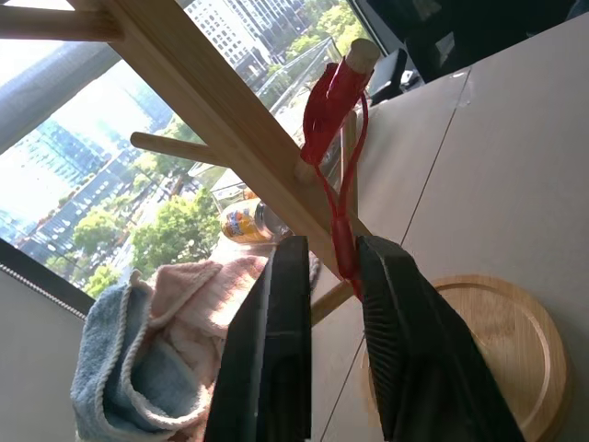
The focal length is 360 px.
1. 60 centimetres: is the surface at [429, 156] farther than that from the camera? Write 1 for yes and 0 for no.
0
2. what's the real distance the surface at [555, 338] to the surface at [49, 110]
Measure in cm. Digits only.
90.3
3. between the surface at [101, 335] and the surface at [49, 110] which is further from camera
surface at [49, 110]
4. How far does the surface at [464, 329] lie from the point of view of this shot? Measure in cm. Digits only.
6.5
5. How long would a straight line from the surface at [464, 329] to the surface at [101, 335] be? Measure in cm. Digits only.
28.6
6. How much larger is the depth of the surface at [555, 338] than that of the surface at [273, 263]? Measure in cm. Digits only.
11.7
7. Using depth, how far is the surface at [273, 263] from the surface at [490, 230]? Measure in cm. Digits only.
27.4
